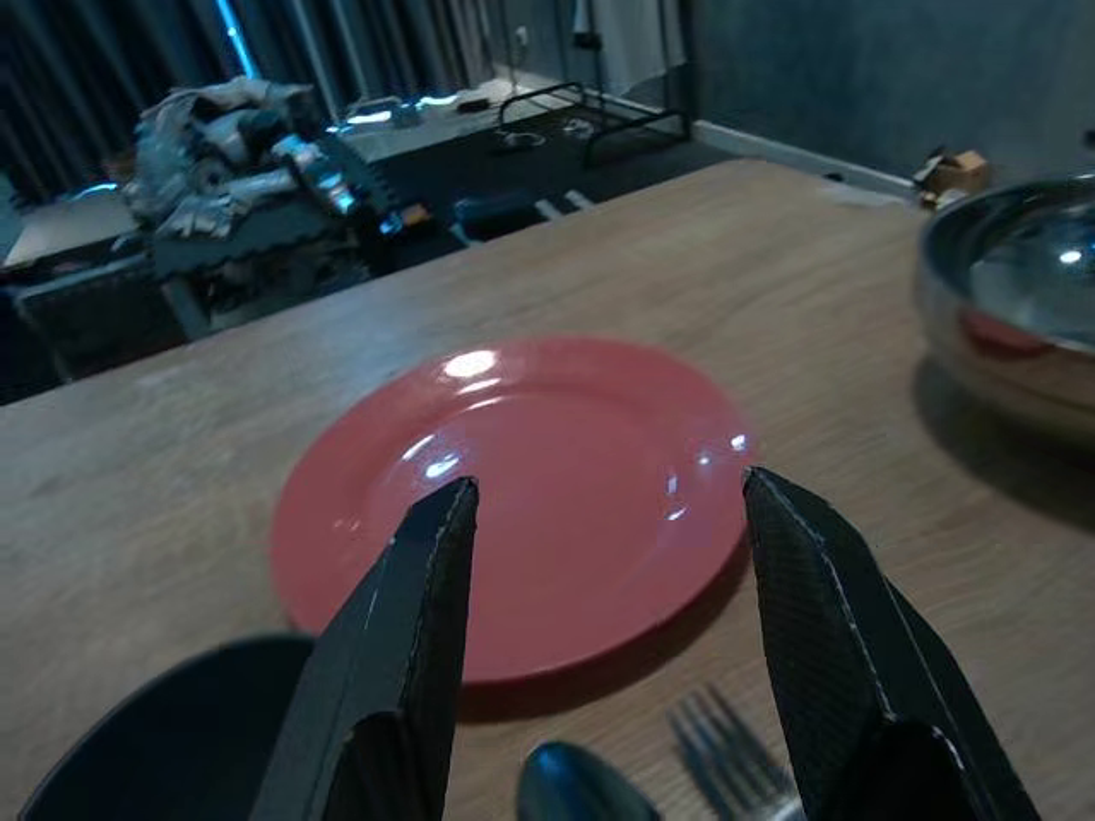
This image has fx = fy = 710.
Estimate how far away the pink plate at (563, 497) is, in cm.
28.3
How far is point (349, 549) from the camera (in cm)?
28.2
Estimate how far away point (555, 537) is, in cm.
27.5
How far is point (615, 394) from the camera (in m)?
0.34
